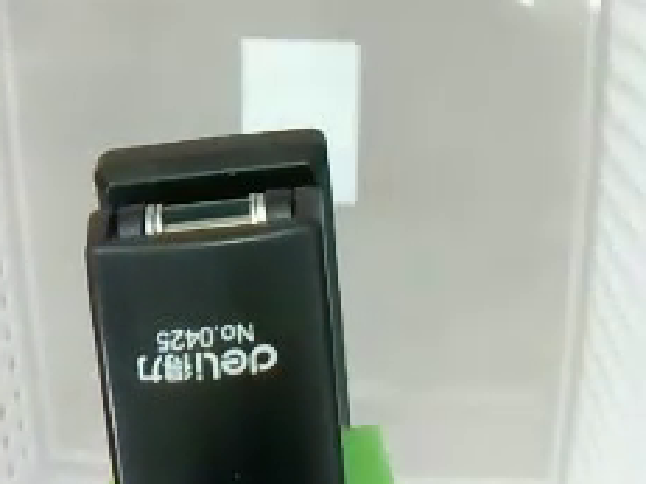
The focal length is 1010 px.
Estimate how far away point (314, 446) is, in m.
0.113
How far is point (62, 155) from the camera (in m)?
0.325
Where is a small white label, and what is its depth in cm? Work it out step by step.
Location: (297, 82)
Edge pixels: (241, 123), (359, 123)
Size in the image = 359 - 241 = 118 px
True size ≈ 3.6 cm
Distance = focal length · true size / size in the image = 1010 · 3.6 / 118 = 30.8 cm
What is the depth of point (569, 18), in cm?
27.7
